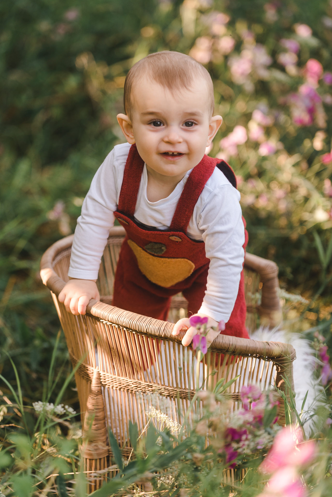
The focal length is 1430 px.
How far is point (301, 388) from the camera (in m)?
2.151
